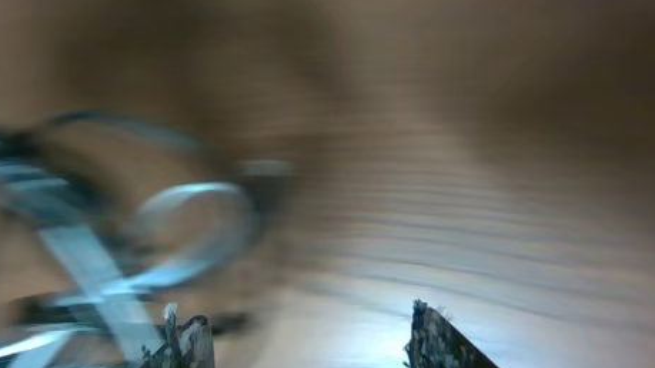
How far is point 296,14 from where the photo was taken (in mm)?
220

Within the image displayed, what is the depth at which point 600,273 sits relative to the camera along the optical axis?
6.54 inches

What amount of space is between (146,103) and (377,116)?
0.140 meters

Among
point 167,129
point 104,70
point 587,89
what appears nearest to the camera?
point 587,89

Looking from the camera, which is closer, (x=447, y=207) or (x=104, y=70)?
(x=447, y=207)

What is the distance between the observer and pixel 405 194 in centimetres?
19.6

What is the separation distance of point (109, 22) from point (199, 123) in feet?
0.321

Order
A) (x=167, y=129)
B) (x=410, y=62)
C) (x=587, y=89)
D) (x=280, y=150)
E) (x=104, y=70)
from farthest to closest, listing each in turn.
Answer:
1. (x=104, y=70)
2. (x=167, y=129)
3. (x=280, y=150)
4. (x=410, y=62)
5. (x=587, y=89)

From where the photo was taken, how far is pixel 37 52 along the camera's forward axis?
307mm

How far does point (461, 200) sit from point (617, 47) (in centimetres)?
7.4

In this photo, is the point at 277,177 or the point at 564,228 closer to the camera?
the point at 564,228

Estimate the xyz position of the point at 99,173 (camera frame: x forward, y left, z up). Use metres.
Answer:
(0.278, 0.141, 0.007)

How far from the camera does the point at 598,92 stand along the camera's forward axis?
167mm

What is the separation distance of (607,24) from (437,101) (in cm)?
6.2

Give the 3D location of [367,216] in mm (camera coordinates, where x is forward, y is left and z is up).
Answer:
(204, -17, -14)

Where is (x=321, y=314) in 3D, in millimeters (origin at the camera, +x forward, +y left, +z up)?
(212, 3, -60)

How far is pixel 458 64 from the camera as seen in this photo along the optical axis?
0.188 metres

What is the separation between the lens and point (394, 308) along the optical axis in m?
0.197

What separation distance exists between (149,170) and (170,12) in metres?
0.089

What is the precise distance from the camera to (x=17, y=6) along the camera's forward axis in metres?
0.317

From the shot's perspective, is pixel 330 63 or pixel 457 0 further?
pixel 330 63

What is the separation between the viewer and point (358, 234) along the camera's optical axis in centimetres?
20.5
